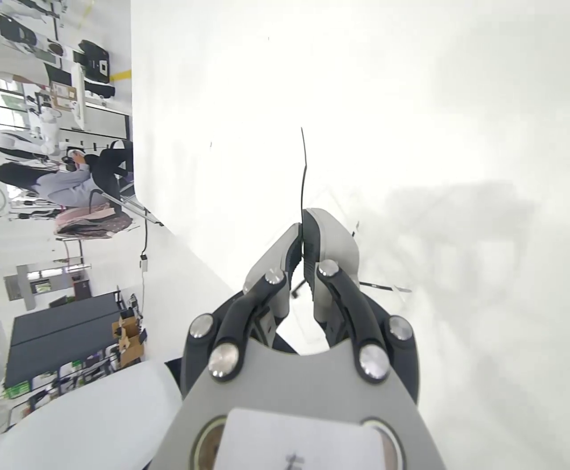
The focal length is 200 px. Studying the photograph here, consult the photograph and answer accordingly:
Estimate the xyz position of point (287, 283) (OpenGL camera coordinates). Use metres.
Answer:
(-0.006, -0.027, -0.086)

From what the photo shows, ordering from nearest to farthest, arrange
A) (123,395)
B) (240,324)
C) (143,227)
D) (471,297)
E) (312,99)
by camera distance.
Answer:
1. (240,324)
2. (471,297)
3. (312,99)
4. (123,395)
5. (143,227)

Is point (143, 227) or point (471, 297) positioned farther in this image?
point (143, 227)

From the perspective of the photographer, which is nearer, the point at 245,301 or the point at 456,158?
the point at 245,301

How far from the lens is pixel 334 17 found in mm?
169

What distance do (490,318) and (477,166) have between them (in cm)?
9.3

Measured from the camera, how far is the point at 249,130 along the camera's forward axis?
0.837ft

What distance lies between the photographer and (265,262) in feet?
0.316

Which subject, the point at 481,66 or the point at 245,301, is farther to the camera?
the point at 481,66

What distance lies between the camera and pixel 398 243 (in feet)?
0.499

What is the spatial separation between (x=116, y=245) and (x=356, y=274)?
209.50 inches

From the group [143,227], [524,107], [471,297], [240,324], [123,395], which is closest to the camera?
[240,324]

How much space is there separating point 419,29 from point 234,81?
0.224 m

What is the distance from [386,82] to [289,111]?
0.328 feet

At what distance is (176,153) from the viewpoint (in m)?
0.411

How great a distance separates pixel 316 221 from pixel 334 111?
12.0 centimetres

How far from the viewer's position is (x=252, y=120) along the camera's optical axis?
9.85 inches

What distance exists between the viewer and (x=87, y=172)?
2.043 m

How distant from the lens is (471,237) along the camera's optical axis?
0.407 ft

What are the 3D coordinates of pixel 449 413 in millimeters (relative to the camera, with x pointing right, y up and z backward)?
(104, -137, -140)

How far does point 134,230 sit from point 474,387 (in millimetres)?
4205

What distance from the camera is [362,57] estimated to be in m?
0.157

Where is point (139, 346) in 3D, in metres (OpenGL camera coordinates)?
(-2.783, -2.177, -3.399)
